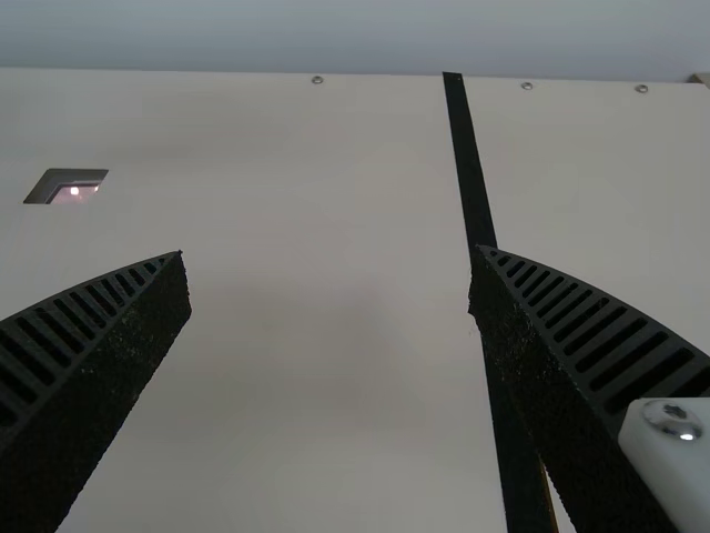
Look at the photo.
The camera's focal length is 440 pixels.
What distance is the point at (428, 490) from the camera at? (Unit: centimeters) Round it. About 25 cm
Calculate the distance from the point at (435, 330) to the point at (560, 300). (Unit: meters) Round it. About 0.23 m
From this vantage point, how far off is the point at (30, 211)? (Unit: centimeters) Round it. About 39 cm
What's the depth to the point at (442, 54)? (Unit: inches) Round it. About 22 in
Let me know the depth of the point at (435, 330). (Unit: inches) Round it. About 13 in
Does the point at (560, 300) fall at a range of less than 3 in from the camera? No
